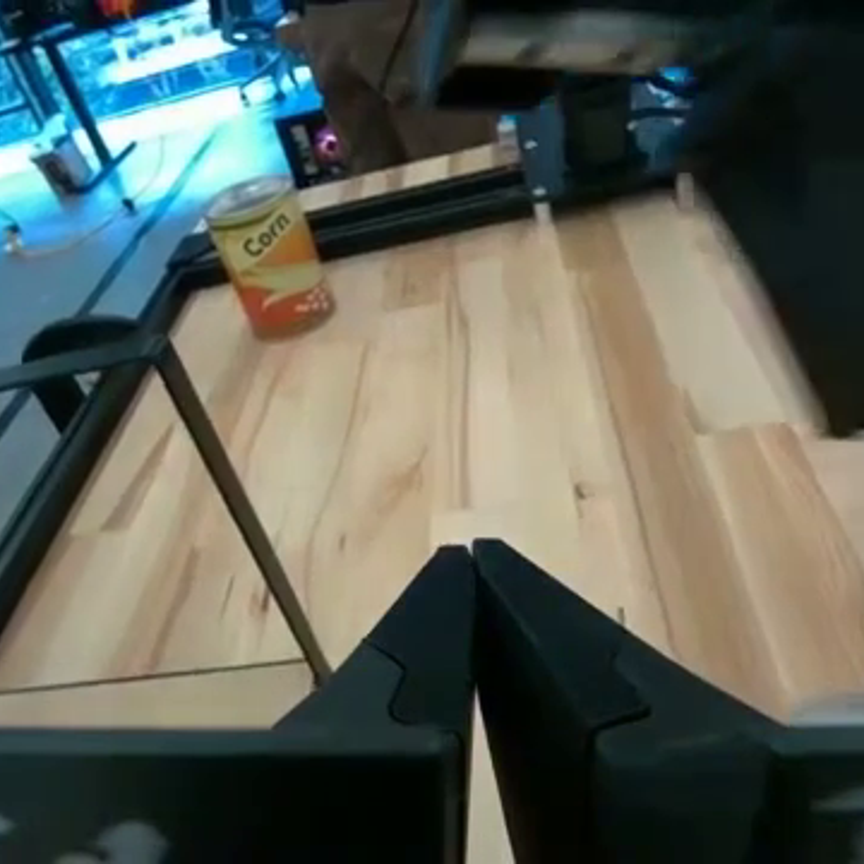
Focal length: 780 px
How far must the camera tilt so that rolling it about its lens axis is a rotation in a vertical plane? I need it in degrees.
37 degrees.

